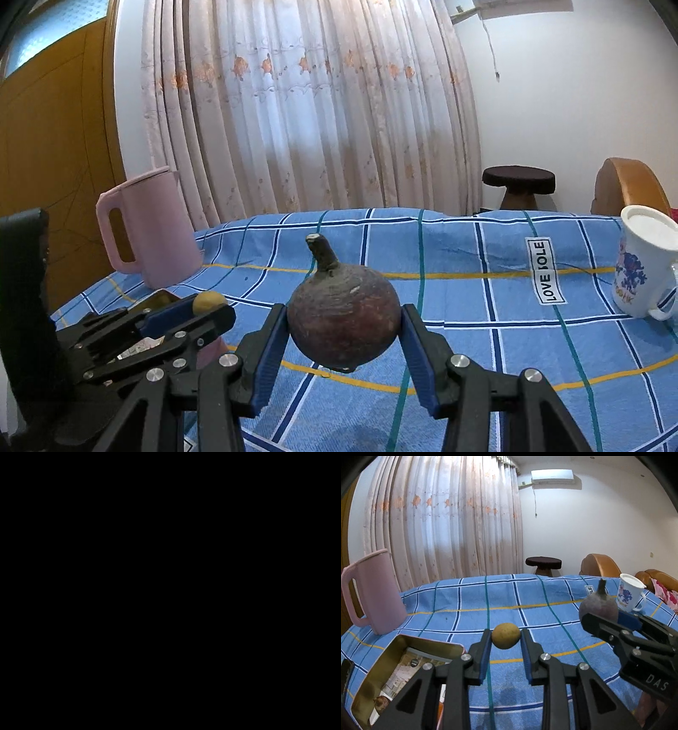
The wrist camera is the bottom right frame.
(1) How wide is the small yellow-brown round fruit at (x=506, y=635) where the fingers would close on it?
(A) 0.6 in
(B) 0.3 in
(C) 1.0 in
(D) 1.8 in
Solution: (C)
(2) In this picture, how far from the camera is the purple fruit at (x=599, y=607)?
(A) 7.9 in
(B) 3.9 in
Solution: (B)
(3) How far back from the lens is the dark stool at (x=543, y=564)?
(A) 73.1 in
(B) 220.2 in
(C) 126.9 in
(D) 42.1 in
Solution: (A)
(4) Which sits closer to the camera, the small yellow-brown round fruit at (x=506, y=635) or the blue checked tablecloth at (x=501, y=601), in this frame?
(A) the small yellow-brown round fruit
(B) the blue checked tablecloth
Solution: (A)
